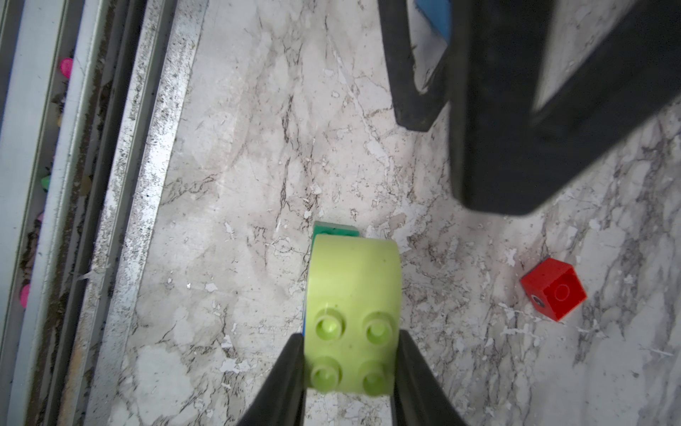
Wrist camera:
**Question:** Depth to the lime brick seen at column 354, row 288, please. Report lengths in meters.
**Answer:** The lime brick seen at column 354, row 288 has a depth from the camera of 0.076 m.

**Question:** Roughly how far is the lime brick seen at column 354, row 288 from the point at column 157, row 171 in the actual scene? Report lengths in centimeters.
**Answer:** The point at column 157, row 171 lies at a distance from the lime brick seen at column 354, row 288 of about 18.1 cm.

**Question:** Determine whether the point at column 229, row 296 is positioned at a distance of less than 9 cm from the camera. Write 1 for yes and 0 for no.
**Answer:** 0

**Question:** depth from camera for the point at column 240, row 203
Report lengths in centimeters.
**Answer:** From the lens, the point at column 240, row 203 is about 17.0 cm away.

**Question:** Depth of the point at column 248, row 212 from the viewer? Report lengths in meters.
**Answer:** Measured from the camera, the point at column 248, row 212 is 0.172 m away.

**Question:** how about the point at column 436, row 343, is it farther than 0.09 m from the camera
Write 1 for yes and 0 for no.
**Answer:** 1

